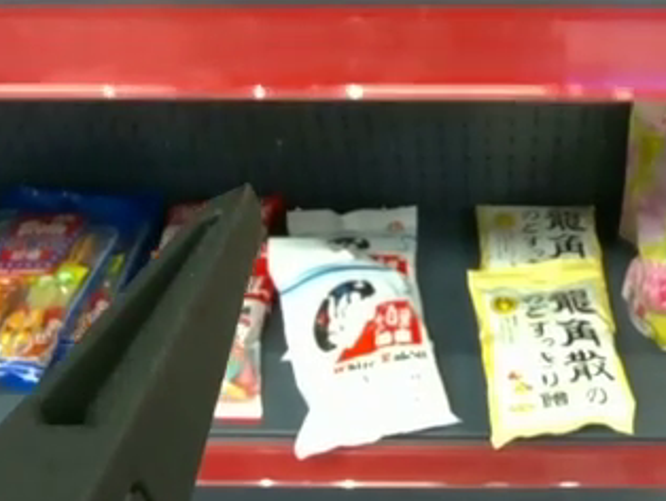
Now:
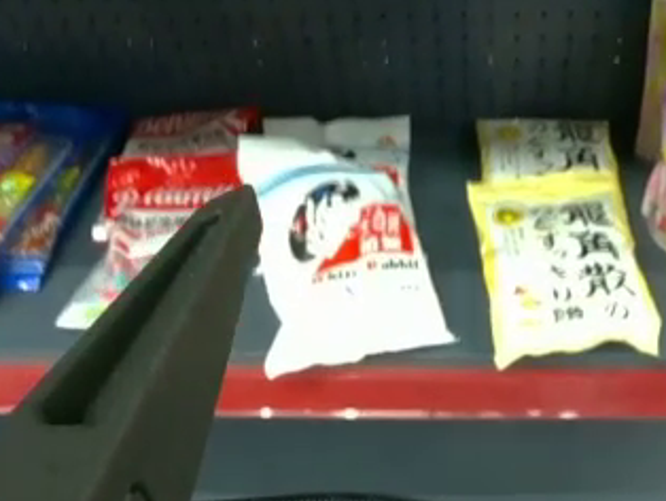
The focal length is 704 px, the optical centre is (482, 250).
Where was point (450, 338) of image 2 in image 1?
[454, 419]
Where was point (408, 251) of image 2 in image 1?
[417, 343]
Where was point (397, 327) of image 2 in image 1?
[408, 411]
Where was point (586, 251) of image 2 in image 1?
[571, 339]
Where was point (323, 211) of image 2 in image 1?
[343, 306]
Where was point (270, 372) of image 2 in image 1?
[300, 453]
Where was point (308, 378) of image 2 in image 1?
[333, 458]
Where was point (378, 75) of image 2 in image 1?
[389, 169]
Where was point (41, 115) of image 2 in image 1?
[87, 205]
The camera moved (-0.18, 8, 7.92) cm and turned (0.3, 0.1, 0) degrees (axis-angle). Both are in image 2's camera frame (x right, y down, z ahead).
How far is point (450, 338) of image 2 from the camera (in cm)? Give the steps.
Match in image 1: (454, 419)
Lens distortion: small
With the camera's turn undone = (454, 419) rotated by (-0.3, -0.1, 0) degrees = (453, 423)
Parallax in y = 423 − 338 = 85 px
Pixels from centre = 423 − 250 = 173 px
Depth = (focal length × move down − pixels from centre × move ahead) ÷ parallax = (704 × 8 − 173 × 7.92) ÷ 85 = (5632 − 1370.16) ÷ 85 = 4261.84 ÷ 85 = 50.1 cm
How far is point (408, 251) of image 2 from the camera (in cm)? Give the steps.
Match in image 1: (417, 343)
Lens distortion: small
With the camera's turn undone = (417, 343) rotated by (-0.3, -0.1, 0) degrees = (416, 347)
Parallax in y = 347 − 251 = 96 px
Pixels from centre = 347 − 250 = 97 px
Depth = (focal length × move down − pixels from centre × move ahead) ÷ parallax = (704 × 8 − 97 × 7.92) ÷ 96 = (5632 − 768.24) ÷ 96 = 4863.76 ÷ 96 = 50.7 cm
